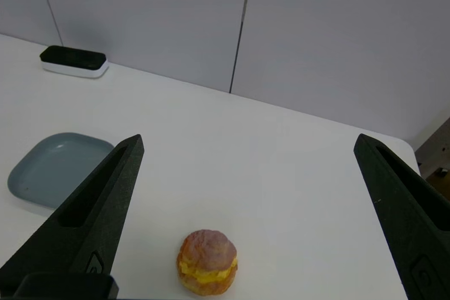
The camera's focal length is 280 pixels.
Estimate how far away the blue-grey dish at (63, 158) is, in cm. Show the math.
Actual span ~ 12.9 cm
Opposite edges: (24, 199), (85, 135)
Span in pixels = sqrt((85 - 24)**2 + (199 - 135)**2) = 88 px
Depth = focal length * actual span / span in pixels = 280 * 12.9 / 88 = 41.0 cm
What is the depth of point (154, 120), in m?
0.527
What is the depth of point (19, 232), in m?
0.363
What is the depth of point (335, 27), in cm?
46.2
